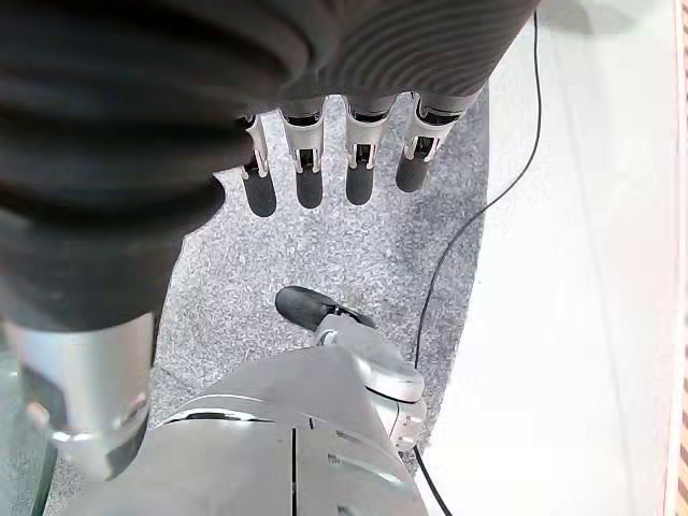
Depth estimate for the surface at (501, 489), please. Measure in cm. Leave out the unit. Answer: 64.4
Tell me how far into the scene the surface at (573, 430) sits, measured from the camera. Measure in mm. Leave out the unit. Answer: 662
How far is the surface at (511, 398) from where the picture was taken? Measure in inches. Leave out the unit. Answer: 26.0
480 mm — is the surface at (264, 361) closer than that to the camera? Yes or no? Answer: Yes
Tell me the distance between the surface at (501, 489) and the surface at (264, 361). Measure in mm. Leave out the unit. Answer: 644
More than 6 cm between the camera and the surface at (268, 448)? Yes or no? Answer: Yes
